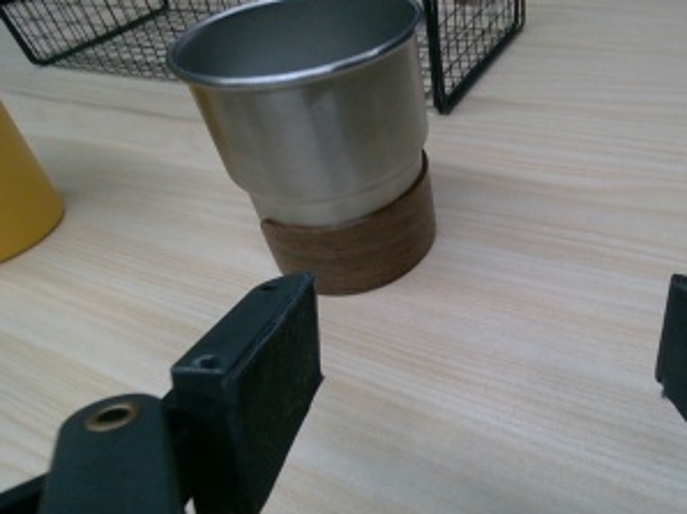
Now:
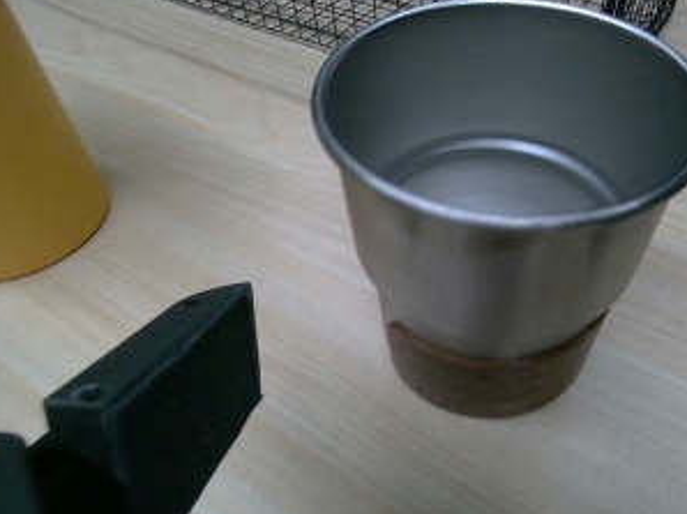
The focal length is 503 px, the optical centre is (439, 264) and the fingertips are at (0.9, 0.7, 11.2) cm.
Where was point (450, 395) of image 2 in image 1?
[315, 273]
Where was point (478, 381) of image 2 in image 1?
[324, 248]
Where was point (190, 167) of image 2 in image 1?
[130, 179]
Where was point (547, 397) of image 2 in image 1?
[398, 265]
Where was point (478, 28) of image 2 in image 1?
[288, 12]
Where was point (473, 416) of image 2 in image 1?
[341, 293]
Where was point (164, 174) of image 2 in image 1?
[109, 186]
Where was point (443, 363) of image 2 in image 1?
[296, 237]
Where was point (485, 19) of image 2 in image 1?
[294, 7]
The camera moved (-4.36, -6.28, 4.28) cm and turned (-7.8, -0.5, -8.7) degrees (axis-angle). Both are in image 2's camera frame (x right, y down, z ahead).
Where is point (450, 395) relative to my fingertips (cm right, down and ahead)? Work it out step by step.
Match in image 1: (315, 273)
Lens distortion: small
Without the rotation = (315, 273) rotated by (7.8, 0.5, 8.7) degrees = (324, 186)
Disparity in y = 186 − 395 = -209 px
Pixels from centre = 186 − 264 = -78 px
Depth = (focal length × move down − pixels from centre × move ahead) ÷ disparity = (503 × (-6.28) − (-78) × 4.28) ÷ (-209) = (-3158.84 − (-333.84)) ÷ (-209) = -2825 ÷ (-209) = 13.5 cm
Right of the camera = (x − centre x) × depth ÷ focal length = (450 − 439) × 13.5 ÷ 503 = 0.3 cm
Down from the camera = (y − centre y) × depth ÷ focal length = (395 − 264) × 13.5 ÷ 503 = 3.5 cm
From the fingertips = (right, down, depth) − fingertips = (0.3, 3.5, 13.5) − (0.9, 0.7, 11.2) = (-0.6, 2.8, 2.3) cm
Between the fingers? no
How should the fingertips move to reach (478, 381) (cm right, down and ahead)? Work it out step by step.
Match in image 1: (324, 248)
Lens distortion: small
Without the rotation = (324, 248) rotated by (7.8, 0.5, 8.7) degrees = (336, 162)
Disparity in y = 162 − 381 = -219 px
Pixels from centre = 162 − 264 = -102 px
Depth = (focal length × move down − pixels from centre × move ahead) ÷ disparity = (503 × (-6.28) − (-102) × 4.28) ÷ (-219) = (-3158.84 − (-436.56)) ÷ (-219) = -2722.28 ÷ (-219) = 12.4 cm
Right of the camera = (x − centre x) × depth ÷ focal length = (478 − 439) × 12.4 ÷ 503 = 1.0 cm
Down from the camera = (y − centre y) × depth ÷ focal length = (381 − 264) × 12.4 ÷ 503 = 2.9 cm
From the fingertips = (right, down, depth) − fingertips = (1.0, 2.9, 12.4) − (0.9, 0.7, 11.2) = (0.1, 2.2, 1.2) cm
Between the fingers? no
